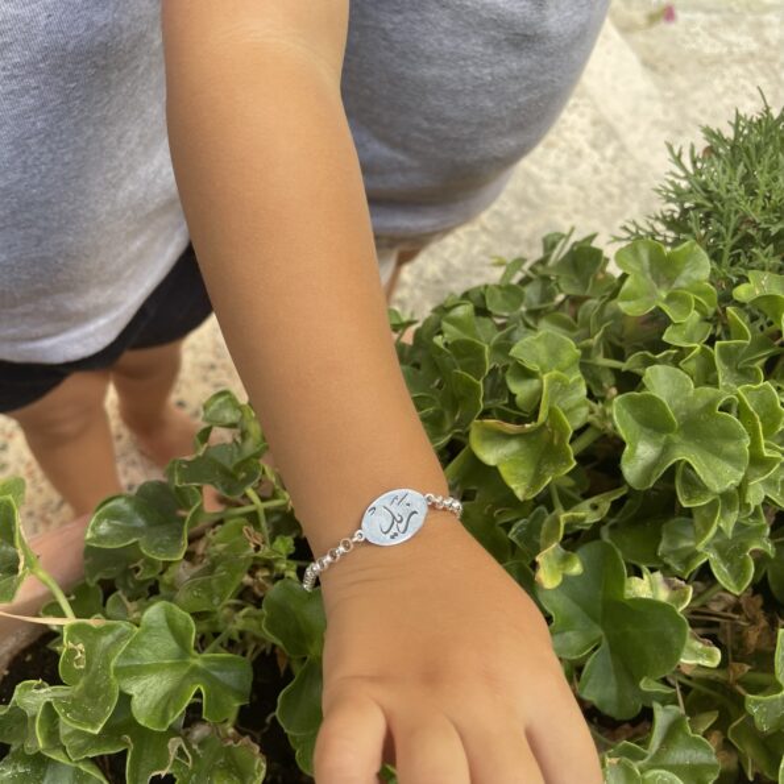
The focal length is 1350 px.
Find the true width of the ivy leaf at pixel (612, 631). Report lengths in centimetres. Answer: 5.3 centimetres
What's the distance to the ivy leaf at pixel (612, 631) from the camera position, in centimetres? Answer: 43.0 centimetres
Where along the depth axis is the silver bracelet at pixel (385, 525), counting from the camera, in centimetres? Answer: 37.8 centimetres
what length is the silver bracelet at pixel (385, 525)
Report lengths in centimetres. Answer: 4.8 centimetres
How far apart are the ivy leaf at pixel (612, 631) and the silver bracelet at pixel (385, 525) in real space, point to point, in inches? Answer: 3.8 inches
